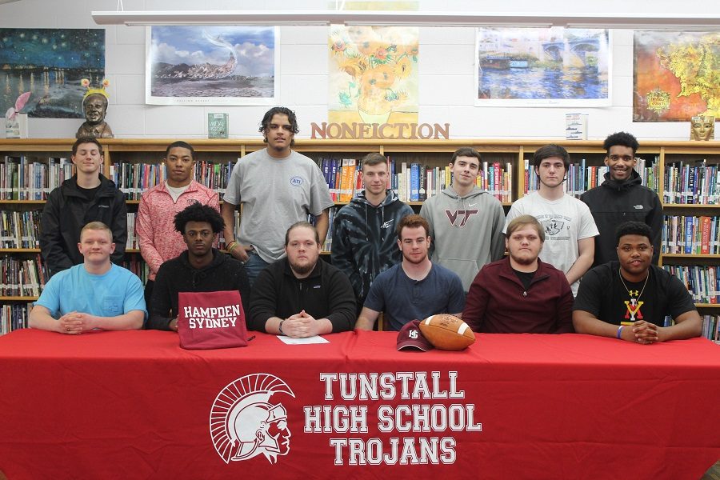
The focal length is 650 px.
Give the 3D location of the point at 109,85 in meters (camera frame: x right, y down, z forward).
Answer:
(-2.08, -1.28, 5.41)

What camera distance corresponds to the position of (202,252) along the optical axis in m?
3.42

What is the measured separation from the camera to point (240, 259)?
4105mm

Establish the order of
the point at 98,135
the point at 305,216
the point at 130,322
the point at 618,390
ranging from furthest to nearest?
1. the point at 98,135
2. the point at 305,216
3. the point at 130,322
4. the point at 618,390

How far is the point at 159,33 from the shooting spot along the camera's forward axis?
538 cm

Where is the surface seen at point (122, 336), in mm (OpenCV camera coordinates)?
(-1057, 428, 2895)

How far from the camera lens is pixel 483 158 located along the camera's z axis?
5348 mm

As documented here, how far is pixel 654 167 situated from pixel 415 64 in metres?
2.07

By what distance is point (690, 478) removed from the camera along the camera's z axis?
93.2 inches

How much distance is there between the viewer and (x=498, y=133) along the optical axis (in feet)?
17.8

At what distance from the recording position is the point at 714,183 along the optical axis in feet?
16.9

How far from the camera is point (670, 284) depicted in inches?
122

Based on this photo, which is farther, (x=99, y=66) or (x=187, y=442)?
(x=99, y=66)

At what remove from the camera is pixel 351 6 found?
434cm

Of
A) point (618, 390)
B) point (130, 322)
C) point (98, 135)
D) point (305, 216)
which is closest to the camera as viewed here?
point (618, 390)

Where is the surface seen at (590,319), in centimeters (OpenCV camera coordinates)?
(108, 37, 306)

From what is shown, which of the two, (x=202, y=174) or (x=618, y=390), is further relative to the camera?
(x=202, y=174)

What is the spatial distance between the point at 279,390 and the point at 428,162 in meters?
3.31

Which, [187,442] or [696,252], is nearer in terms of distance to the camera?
[187,442]

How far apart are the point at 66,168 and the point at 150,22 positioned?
62.5 inches

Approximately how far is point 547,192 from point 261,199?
177cm

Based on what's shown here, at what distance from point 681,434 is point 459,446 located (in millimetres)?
808

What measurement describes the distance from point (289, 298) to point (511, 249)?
1.15 meters
